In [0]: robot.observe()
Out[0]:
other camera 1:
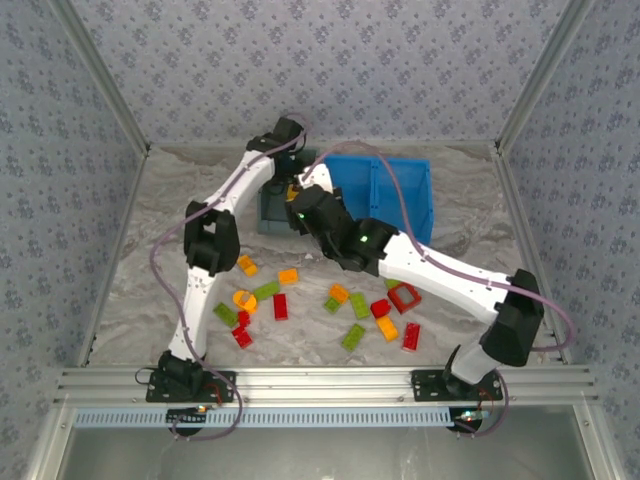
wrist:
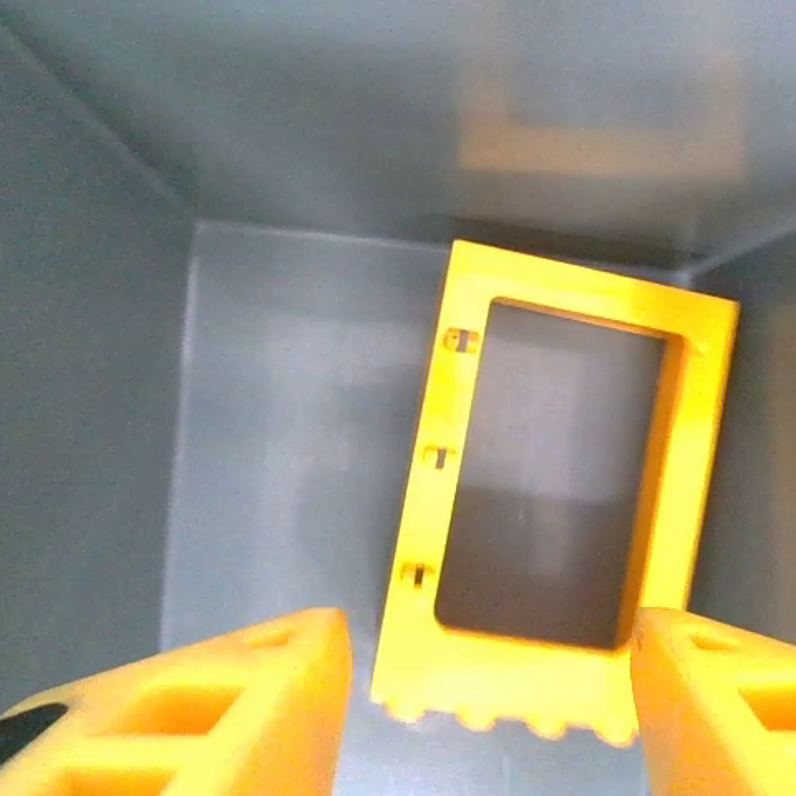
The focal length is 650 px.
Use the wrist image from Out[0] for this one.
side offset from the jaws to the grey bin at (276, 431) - left: 0.052 metres
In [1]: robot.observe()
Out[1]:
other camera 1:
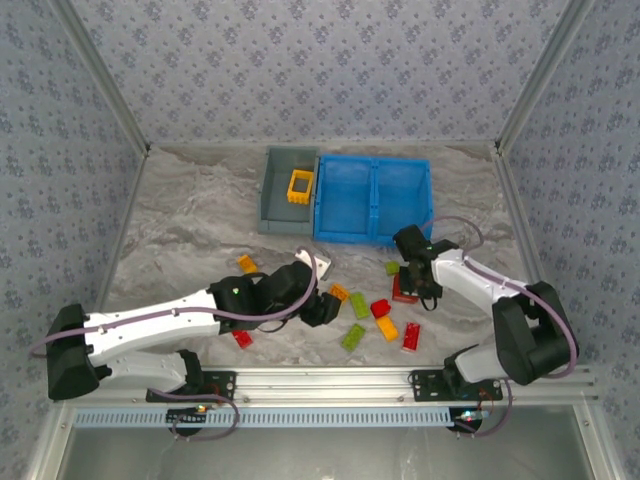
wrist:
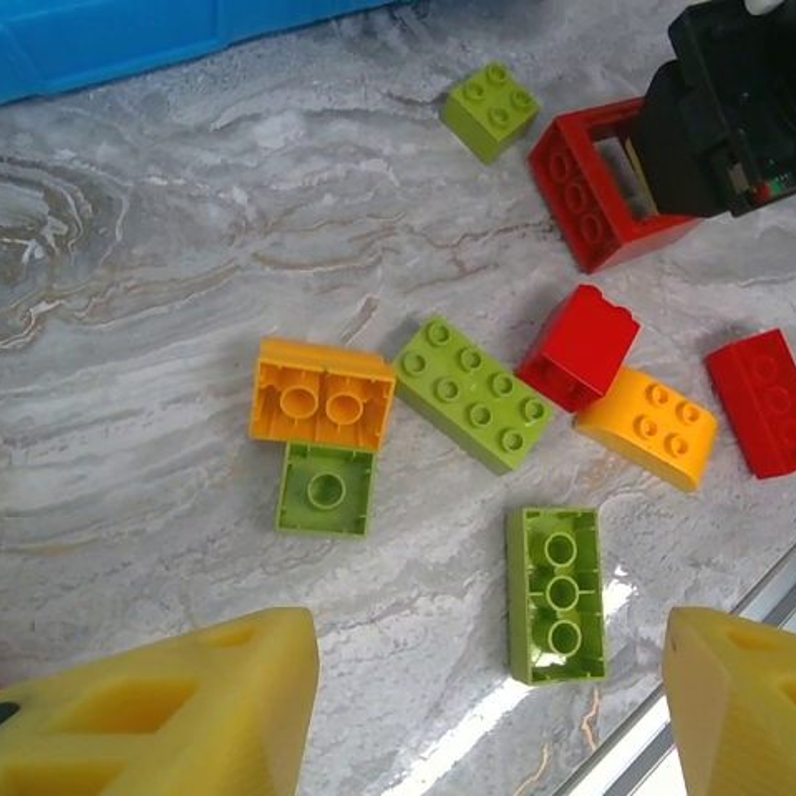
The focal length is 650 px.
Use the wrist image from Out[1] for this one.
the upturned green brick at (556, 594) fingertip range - 0.164 metres
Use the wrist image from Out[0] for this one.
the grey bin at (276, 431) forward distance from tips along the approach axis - 0.071 metres
